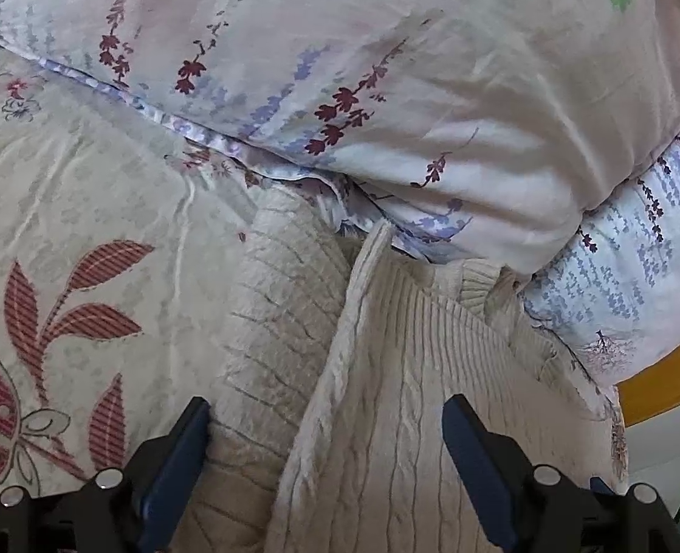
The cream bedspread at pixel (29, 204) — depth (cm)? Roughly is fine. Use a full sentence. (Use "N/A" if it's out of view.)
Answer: The distance between the lens and the cream bedspread at pixel (29, 204) is 10 cm.
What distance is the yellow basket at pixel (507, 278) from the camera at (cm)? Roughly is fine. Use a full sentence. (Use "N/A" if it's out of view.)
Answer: N/A
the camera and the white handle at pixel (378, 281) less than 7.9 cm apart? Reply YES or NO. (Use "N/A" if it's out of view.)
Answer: N/A
